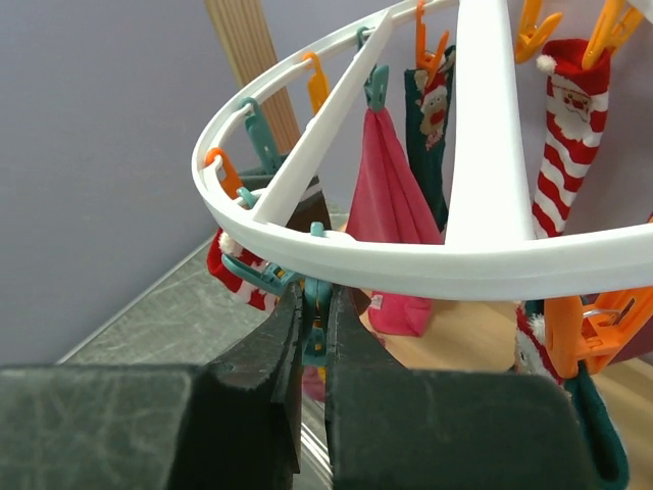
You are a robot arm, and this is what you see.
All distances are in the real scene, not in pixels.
Judging from the image, how far is the spot at pixel (241,360) from the spot at pixel (102,194)? No need to be exact.
Answer:
69 cm
How big is the depth gap between the spot at pixel (102,194) and the spot at pixel (484,212)? No need to be exact.
Answer:
54 cm
Guess how far the spot at pixel (216,46) is from the lens. No need to be exact.
Answer:
68 cm
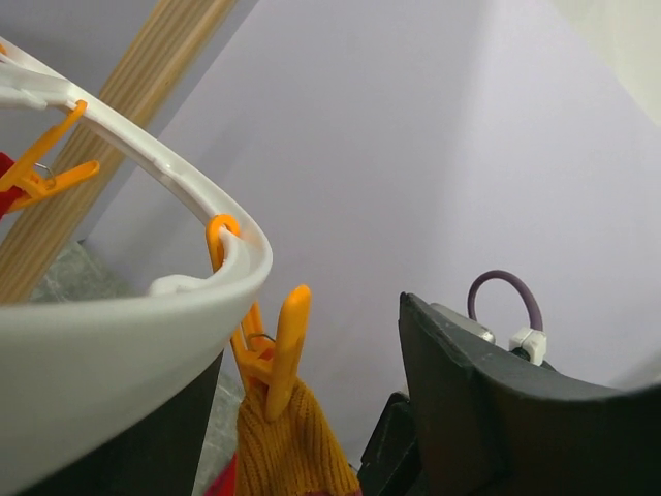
Judging from the image, how far is the spot at pixel (396,182) from the spot at pixel (295,235)? No need to be exact.
Answer:
21 cm
Guess how far the spot at pixel (374,472) is from the lens. No need to be exact.
Answer:
21 cm
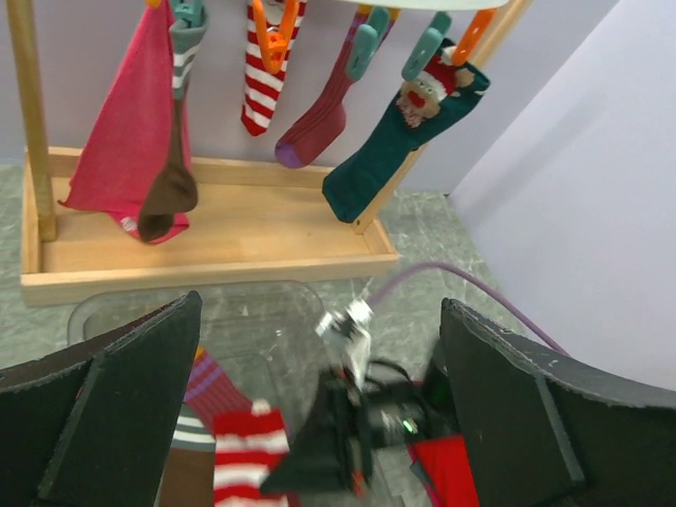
Judging from the image, how far is the spot at pixel (416,278) from the spot at pixel (40,348)? No need to be exact.
Answer:
63 cm
Guess how far the spot at pixel (40,348) is from the lens. No need to be exact.
Answer:
49 cm
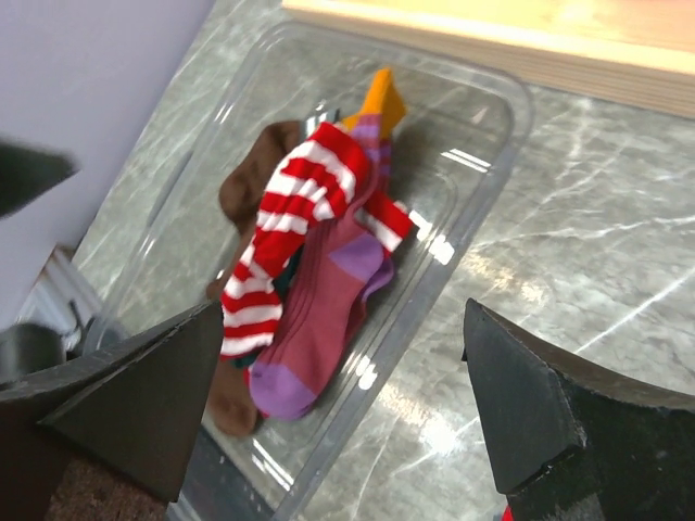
Judging from the image, how far is the spot at pixel (610,170) from the spot at pixel (217,321)? No need to be exact.
Answer:
32 cm
Guess how far the spot at pixel (586,221) is from the lens. No need to be exact.
Answer:
33 cm
